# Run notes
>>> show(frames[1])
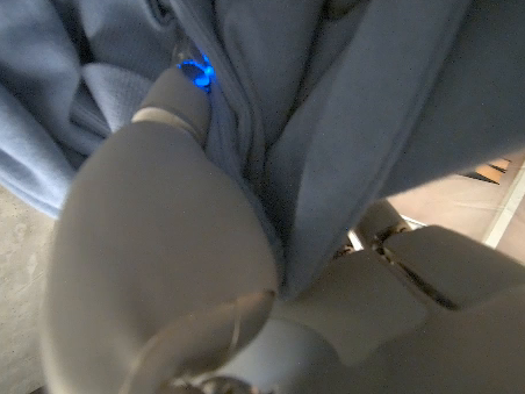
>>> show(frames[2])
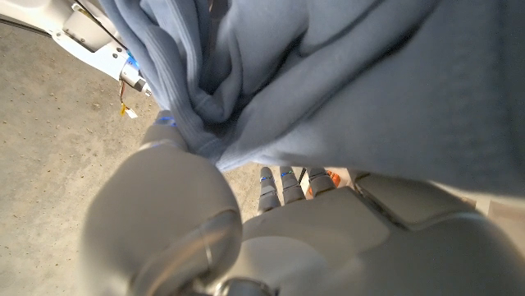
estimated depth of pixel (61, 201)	608 mm
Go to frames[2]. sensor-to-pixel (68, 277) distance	635 mm
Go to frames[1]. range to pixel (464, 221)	428 mm
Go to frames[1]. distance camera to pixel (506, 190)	405 mm
